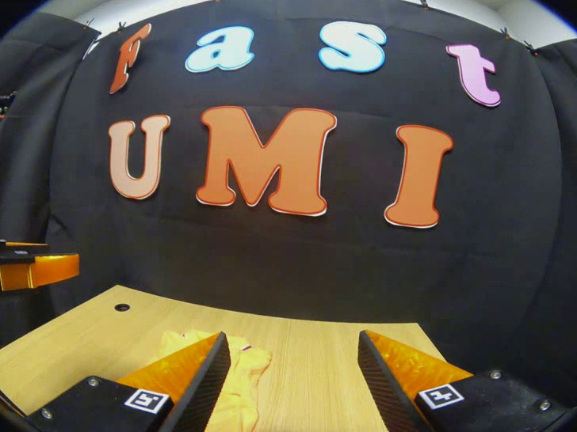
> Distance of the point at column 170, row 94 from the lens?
63.8 centimeters
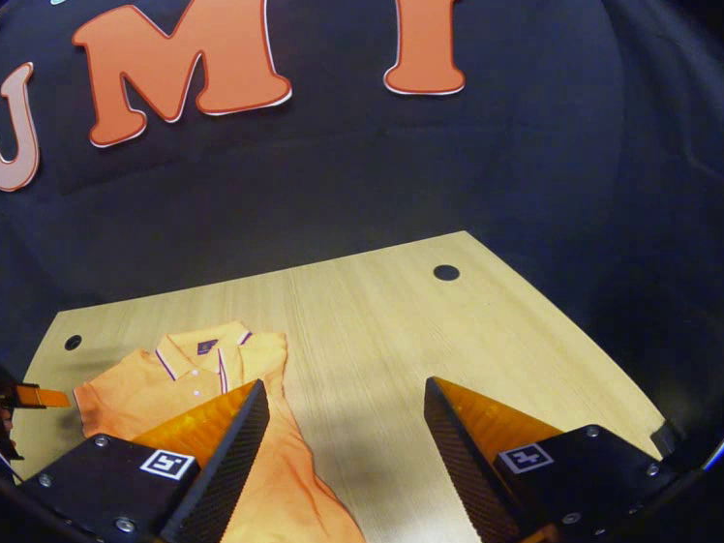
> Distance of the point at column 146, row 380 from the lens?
37.4 centimeters
